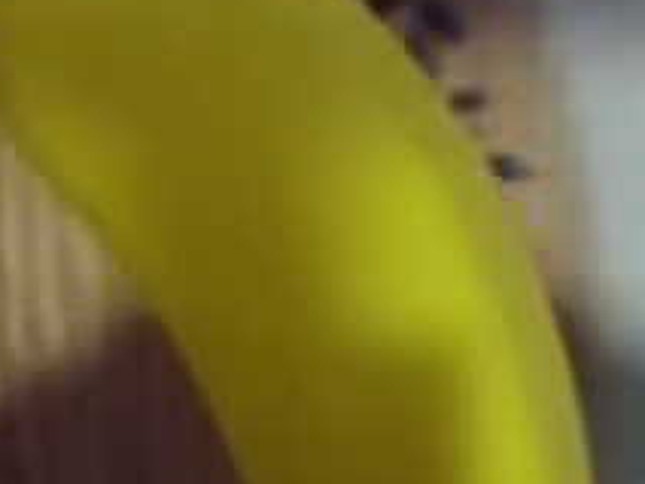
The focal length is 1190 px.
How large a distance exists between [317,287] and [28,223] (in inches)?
3.97

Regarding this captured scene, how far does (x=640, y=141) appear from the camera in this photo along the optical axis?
0.204m

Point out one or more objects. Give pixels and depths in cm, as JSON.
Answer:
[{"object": "banana", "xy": [311, 275], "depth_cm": 10.5}]

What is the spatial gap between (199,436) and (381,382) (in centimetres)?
9.9

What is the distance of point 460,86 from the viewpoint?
190 mm

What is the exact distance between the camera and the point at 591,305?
0.204m

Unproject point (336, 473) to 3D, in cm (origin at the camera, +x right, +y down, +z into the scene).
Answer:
(0.1, 2.1, 10.5)

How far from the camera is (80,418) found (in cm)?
19.5

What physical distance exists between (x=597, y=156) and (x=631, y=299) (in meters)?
0.026

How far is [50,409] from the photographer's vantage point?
0.194m

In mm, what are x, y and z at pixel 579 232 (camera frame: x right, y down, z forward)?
(42, -2, 191)

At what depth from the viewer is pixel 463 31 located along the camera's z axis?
19.0cm

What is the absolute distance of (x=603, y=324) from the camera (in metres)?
0.205

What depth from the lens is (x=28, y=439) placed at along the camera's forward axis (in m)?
0.194
